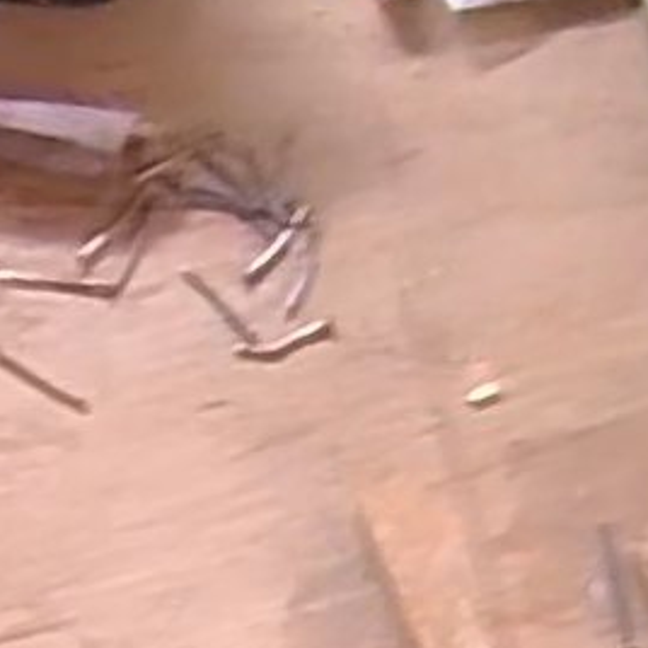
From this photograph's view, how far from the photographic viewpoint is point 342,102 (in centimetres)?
59.0

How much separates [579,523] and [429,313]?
0.285 feet

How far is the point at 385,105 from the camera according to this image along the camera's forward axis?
59.2 cm

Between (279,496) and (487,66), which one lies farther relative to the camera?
(487,66)

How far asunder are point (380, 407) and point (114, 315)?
9.6cm

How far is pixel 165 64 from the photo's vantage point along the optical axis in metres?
0.595

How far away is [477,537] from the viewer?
1.693ft

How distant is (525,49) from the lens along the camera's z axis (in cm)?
60.0

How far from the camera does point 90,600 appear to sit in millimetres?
504

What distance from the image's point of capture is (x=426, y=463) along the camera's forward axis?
52.5 cm

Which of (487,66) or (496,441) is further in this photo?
(487,66)

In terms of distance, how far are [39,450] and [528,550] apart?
0.161 m

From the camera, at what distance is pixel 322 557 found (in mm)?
509

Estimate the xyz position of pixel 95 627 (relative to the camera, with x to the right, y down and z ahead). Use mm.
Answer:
(-70, 93, 501)

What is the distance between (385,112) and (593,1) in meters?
0.091

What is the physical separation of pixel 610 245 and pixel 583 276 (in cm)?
1.6

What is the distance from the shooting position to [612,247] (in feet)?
1.841

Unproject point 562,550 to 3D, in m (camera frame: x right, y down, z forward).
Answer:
(0.075, 0.071, 0.513)

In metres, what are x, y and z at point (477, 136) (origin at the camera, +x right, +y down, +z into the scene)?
(0.056, -0.068, 0.585)

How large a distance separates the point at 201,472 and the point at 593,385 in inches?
5.20

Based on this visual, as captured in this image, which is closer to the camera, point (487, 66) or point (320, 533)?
point (320, 533)
